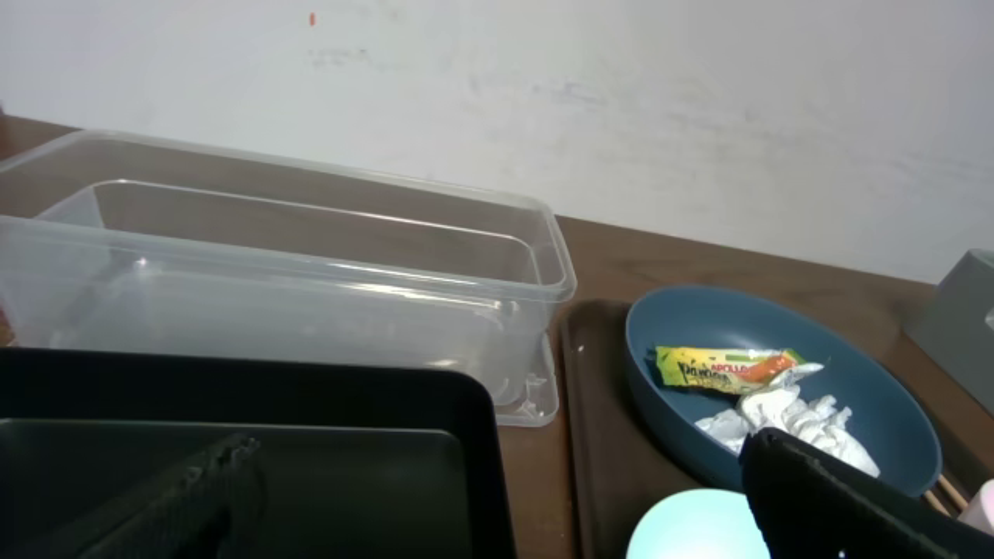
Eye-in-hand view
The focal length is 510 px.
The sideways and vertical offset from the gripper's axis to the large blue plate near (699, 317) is 16.5 cm to the right and 14.1 cm down.
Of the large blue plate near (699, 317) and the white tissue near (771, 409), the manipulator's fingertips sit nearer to the white tissue.
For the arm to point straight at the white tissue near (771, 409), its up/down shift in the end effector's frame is 15.7 cm down.
